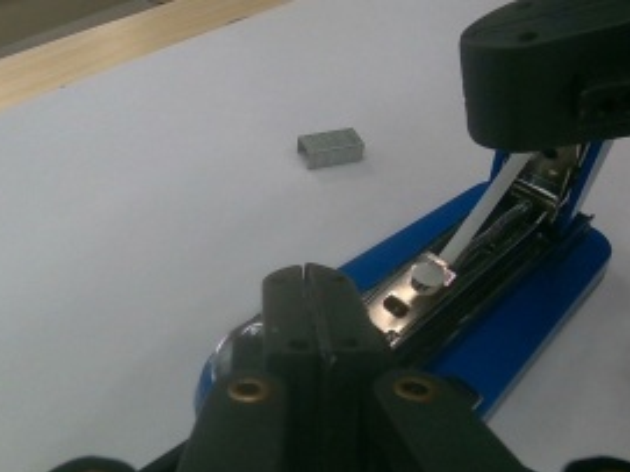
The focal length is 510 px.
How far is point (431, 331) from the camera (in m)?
0.11
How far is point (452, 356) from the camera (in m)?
0.13
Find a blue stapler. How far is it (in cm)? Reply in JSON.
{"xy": [505, 289], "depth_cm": 13.4}
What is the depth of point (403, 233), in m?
0.16
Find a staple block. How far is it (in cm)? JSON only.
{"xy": [331, 147], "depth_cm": 19.9}
